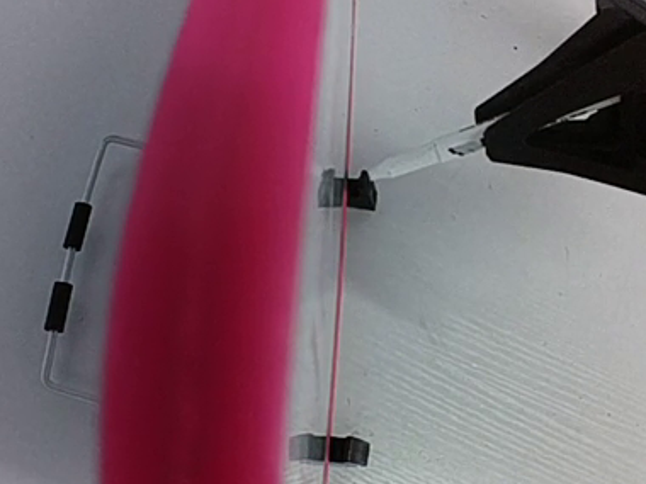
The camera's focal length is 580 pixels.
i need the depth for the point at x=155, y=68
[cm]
38 centimeters.

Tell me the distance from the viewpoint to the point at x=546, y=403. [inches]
It's roughly 13 inches from the lens.

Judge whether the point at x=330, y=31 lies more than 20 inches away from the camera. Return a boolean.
false

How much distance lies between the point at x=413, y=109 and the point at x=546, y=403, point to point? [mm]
225 millimeters

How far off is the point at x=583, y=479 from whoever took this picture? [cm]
About 32 centimeters.

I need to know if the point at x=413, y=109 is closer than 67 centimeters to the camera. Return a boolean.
true

